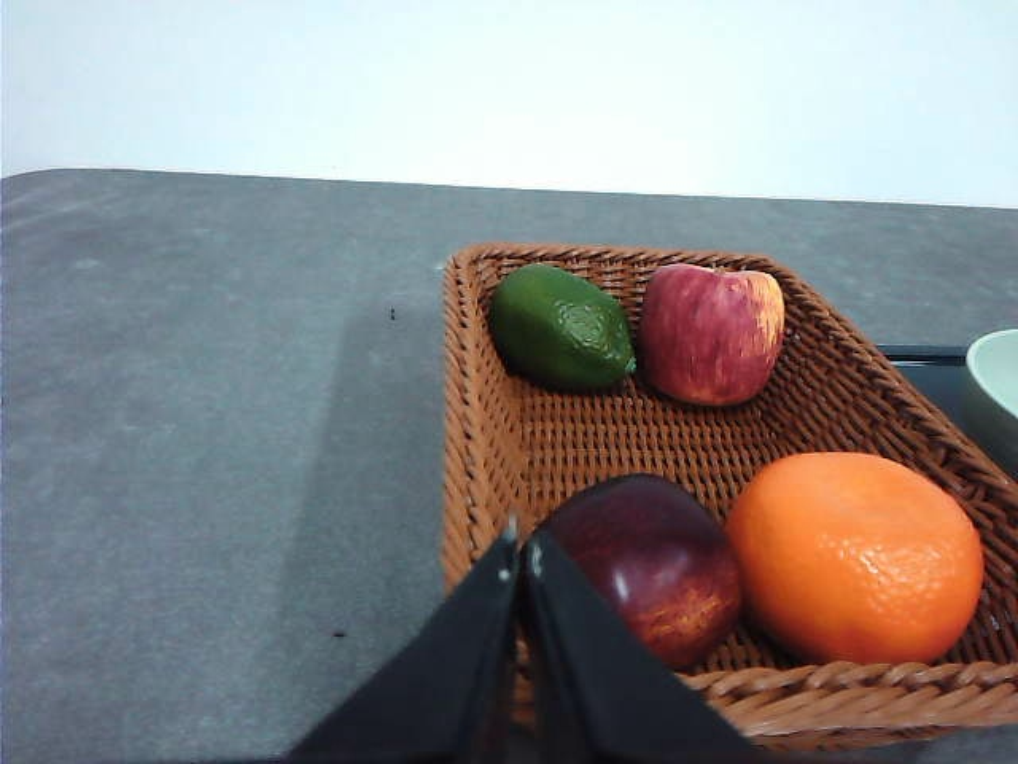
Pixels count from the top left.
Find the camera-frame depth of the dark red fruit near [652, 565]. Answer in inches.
Around 7.9 inches.
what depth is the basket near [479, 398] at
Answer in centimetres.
Close to 27.5 centimetres.
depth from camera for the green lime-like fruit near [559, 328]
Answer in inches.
It's 13.9 inches away.
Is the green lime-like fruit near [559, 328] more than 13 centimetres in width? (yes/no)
No.
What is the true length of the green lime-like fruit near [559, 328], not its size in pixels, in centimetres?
around 8.4 centimetres
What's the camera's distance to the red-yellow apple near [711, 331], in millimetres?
338 millimetres or so.
